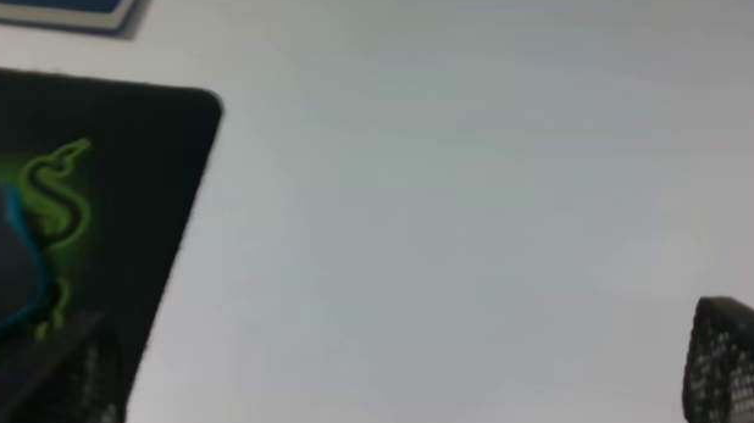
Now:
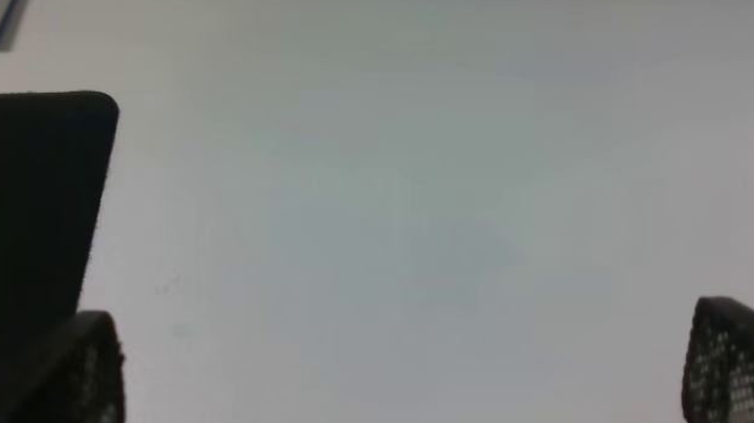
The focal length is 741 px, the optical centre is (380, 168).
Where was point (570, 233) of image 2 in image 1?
[639, 292]
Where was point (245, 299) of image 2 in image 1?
[317, 308]
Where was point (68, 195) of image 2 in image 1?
[170, 185]
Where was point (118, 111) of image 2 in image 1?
[224, 111]
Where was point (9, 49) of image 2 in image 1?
[132, 38]
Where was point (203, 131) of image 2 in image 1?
[297, 139]
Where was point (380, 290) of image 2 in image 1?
[444, 320]
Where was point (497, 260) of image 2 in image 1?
[562, 308]
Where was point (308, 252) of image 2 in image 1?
[380, 272]
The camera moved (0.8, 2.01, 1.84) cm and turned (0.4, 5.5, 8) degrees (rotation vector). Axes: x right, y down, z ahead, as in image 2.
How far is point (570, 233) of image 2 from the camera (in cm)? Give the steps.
Match in image 1: (639, 292)
Lens distortion: small
Without the rotation = (639, 292) rotated by (-0.4, -5.5, -8) degrees = (576, 262)
Disparity in y = 262 - 233 = 29 px
Pixels from centre = 262 - 168 = 94 px
Depth = (focal length × move down - pixels from centre × move ahead) / disparity = (741 × 2.01 - 94 × 1.84) / 29 = (1489.41 - 172.96) / 29 = 1316.45 / 29 = 45.4 cm
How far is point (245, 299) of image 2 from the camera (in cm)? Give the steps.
Match in image 1: (317, 308)
Lens distortion: small
Without the rotation = (317, 308) rotated by (-0.4, -5.5, -8) degrees = (266, 328)
Disparity in y = 328 - 299 = 29 px
Pixels from centre = 328 - 168 = 160 px
Depth = (focal length × move down - pixels from centre × move ahead) / disparity = (741 × 2.01 - 160 × 1.84) / 29 = (1489.41 - 294.4) / 29 = 1195.01 / 29 = 41.2 cm
